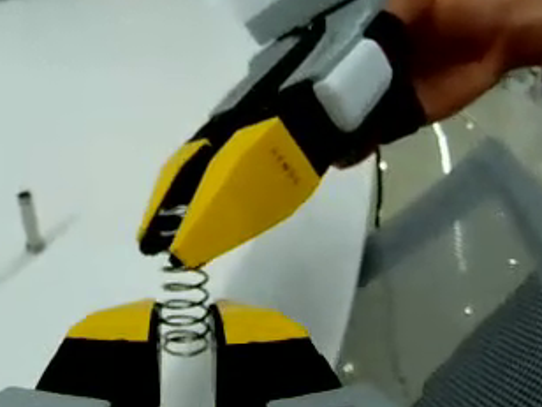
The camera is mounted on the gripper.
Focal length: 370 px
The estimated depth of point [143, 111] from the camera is 449 millimeters.
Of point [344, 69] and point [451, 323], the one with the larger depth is point [451, 323].
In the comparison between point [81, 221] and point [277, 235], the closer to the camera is point [81, 221].
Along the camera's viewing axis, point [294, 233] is 356 millimeters out.
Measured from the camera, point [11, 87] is 410 millimeters away.
